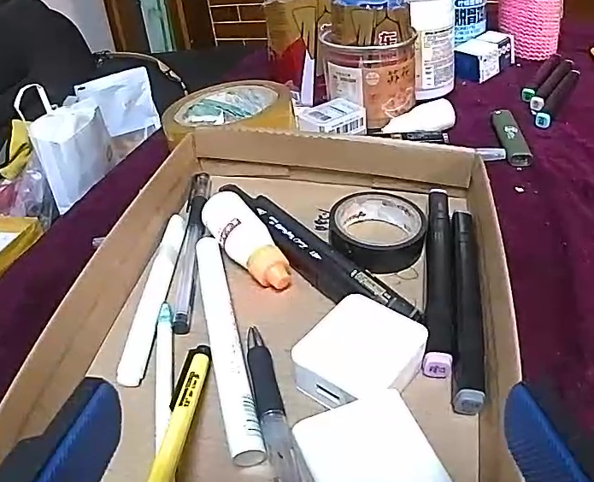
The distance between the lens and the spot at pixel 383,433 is seven inches.
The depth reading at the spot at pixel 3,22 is forty-five inches.
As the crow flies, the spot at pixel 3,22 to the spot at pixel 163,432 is fifty-two inches.
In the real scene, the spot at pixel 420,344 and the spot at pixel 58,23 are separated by fifty-eight inches, point to point.
